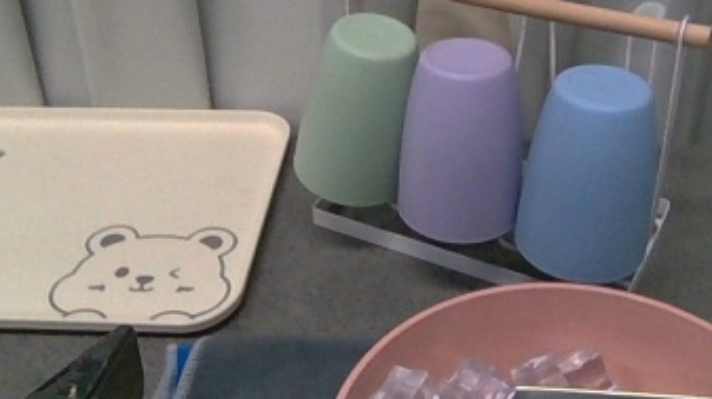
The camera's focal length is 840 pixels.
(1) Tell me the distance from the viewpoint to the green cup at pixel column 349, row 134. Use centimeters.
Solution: Roughly 51.6 centimeters from the viewpoint.
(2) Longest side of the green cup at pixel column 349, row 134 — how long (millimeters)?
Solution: It comes to about 122 millimeters.
